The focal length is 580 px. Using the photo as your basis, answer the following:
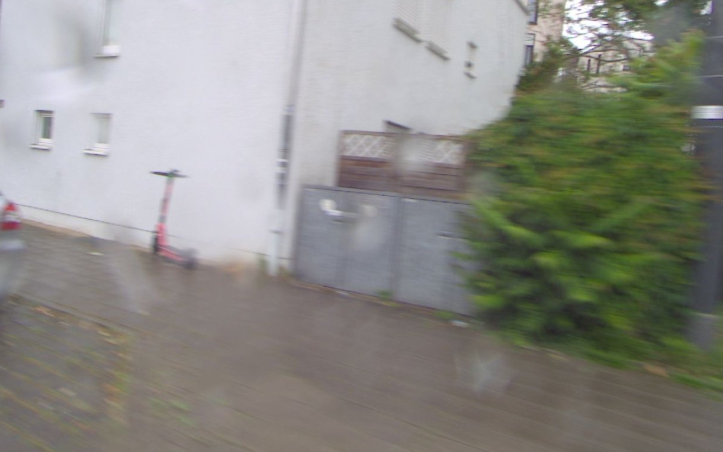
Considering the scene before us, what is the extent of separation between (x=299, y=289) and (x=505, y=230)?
9.30 feet

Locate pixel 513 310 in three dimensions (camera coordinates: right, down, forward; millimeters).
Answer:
(1470, 788, 5854)

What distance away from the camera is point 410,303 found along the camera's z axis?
678cm

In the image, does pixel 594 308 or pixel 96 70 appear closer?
pixel 594 308

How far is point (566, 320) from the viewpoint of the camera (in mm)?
5594

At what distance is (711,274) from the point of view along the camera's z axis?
18.9 ft

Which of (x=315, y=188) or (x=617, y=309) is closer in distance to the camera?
(x=617, y=309)

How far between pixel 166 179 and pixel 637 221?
6.34m

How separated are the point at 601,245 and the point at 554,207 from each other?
21.5 inches

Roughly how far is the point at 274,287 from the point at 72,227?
4.57 meters

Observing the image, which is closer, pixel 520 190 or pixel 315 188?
pixel 520 190

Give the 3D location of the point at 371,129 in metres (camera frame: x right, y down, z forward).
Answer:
(0.15, -1.45, 9.10)

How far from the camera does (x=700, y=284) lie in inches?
227

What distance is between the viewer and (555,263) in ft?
17.1

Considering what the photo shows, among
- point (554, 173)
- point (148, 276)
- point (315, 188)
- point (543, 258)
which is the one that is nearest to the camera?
point (543, 258)

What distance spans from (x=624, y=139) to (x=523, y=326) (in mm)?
1886

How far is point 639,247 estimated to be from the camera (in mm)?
5442

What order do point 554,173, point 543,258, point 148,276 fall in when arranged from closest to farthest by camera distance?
1. point 543,258
2. point 554,173
3. point 148,276

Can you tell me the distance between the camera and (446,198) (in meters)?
6.99

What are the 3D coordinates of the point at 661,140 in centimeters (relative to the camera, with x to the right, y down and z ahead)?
(271, -75, 547)

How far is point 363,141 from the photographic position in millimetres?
8898

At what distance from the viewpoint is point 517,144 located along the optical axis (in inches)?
236

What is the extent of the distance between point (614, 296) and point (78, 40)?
908 centimetres
